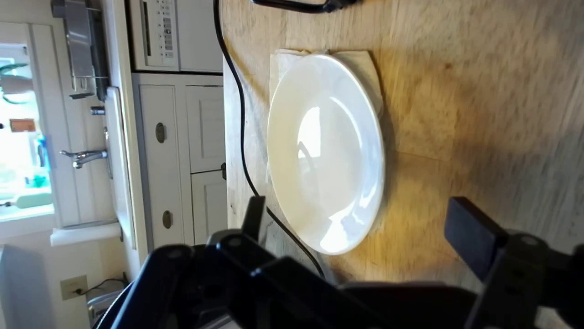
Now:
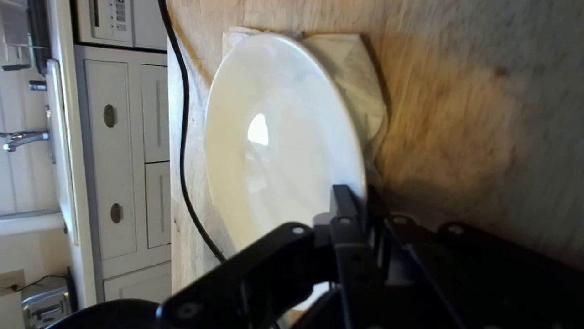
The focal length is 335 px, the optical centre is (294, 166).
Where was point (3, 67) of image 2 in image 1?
[71, 96]
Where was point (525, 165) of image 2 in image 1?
[464, 120]
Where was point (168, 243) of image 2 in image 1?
hidden
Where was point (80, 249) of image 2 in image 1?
[138, 252]
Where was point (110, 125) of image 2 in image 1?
[161, 141]
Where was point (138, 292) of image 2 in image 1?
hidden
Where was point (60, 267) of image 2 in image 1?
[117, 272]
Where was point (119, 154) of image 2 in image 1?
[169, 166]
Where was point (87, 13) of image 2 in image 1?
[141, 45]
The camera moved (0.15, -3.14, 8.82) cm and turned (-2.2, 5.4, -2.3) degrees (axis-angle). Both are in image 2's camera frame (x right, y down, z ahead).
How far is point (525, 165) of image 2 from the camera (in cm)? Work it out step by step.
Match in image 1: (464, 120)
Lens distortion: small
Without the rotation = (464, 120) rotated by (2.2, -5.4, 2.3) degrees = (429, 115)
Disparity in x = 429 − 525 = -96 px
Pixels from centre = 429 − 294 = 135 px
Depth = (focal length × move right − pixels from centre × move ahead) ÷ disparity = (335 × 0.15 − 135 × 8.82) ÷ (-96) = (50.25 − 1190.7) ÷ (-96) = -1140.45 ÷ (-96) = 11.9 cm
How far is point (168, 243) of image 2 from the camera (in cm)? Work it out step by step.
Match in image 1: hidden, so can't triangulate
Depth ≈ 142.9 cm
